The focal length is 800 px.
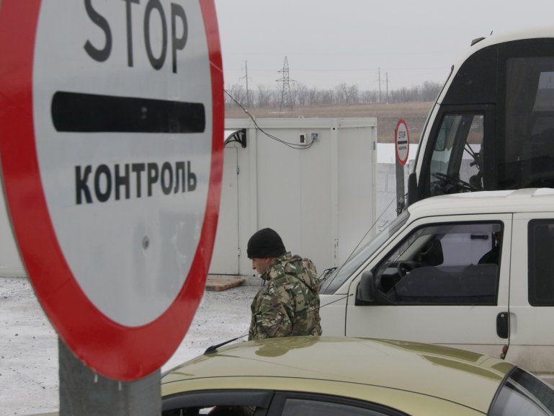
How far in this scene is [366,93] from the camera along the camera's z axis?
69498 mm

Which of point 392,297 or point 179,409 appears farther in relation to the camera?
point 392,297

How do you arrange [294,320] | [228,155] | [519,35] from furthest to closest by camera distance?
[228,155], [519,35], [294,320]

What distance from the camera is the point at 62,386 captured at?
135cm

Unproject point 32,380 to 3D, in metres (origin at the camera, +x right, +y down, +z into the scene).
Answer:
(-2.52, 1.77, 8.50)

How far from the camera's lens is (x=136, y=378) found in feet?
4.17

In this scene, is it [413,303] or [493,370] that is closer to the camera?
[493,370]

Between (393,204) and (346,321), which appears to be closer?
(346,321)

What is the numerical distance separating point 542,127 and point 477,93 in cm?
88

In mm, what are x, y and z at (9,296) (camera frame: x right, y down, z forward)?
(-4218, 1392, 12963)

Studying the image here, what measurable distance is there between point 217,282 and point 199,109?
1177 centimetres

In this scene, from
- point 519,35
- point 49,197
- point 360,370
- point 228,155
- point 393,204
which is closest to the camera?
point 49,197

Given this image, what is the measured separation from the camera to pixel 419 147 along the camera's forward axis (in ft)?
32.1

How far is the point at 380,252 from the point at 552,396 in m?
2.23

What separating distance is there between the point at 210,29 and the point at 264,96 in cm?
5962

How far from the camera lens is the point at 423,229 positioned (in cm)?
570

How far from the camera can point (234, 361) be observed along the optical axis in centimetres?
372

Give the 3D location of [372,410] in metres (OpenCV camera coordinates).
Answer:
(0.38, 0.79, 3.15)

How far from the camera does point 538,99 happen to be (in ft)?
30.3

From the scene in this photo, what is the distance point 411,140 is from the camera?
43566 millimetres

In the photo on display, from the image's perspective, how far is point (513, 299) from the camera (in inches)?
214

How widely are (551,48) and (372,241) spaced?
4302 mm

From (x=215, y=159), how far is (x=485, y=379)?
7.64 feet
